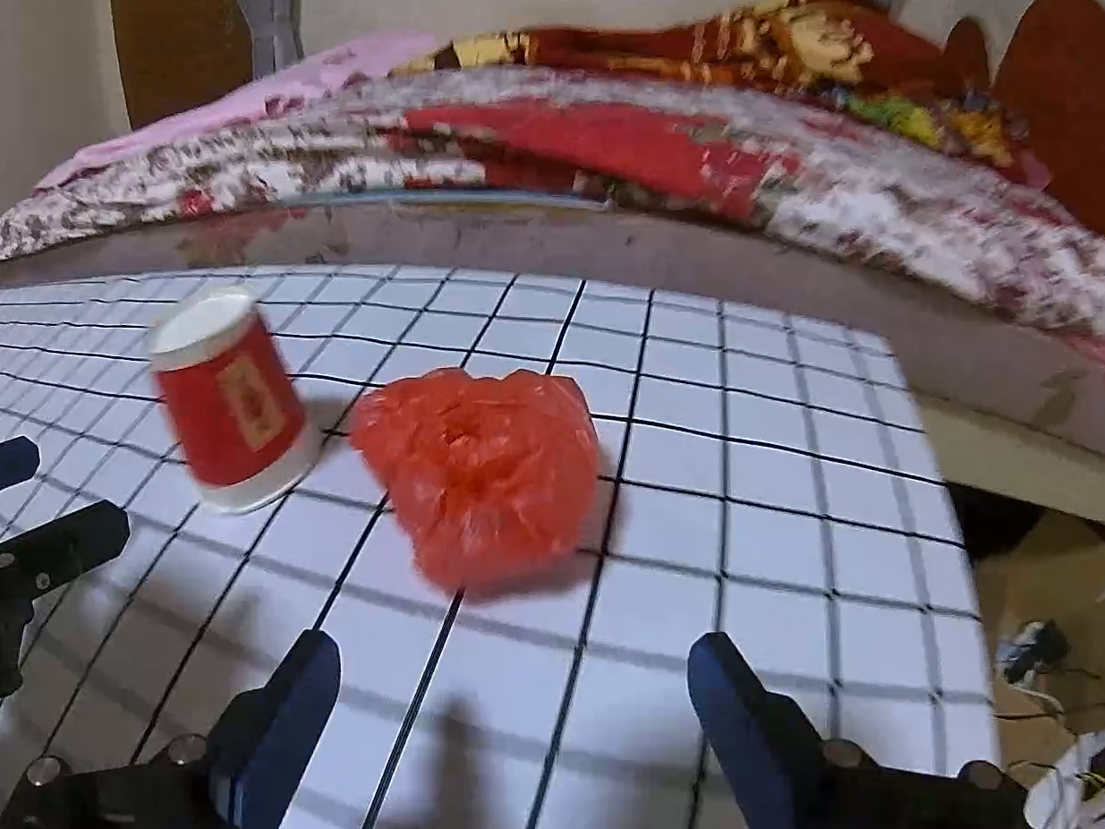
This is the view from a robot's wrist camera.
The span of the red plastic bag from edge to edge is 7.2 centimeters.
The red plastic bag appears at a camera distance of 17.5 centimeters.
